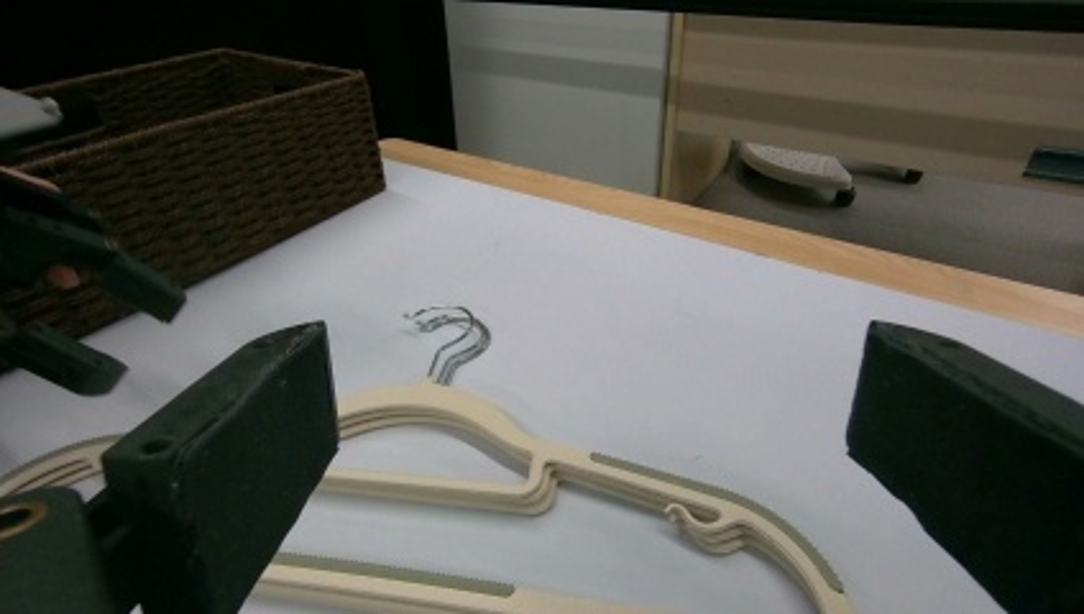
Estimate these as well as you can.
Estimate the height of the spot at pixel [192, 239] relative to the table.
4.0 cm

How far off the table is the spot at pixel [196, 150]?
10.2 cm

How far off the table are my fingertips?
16.9 cm

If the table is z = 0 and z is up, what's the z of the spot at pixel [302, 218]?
1.7 cm

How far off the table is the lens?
23.9 cm

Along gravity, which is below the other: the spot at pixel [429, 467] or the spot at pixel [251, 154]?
the spot at pixel [429, 467]

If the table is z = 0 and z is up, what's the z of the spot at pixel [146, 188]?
8.7 cm

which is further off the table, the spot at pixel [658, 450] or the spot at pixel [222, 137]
the spot at pixel [222, 137]

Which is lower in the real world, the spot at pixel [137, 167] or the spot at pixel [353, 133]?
the spot at pixel [353, 133]

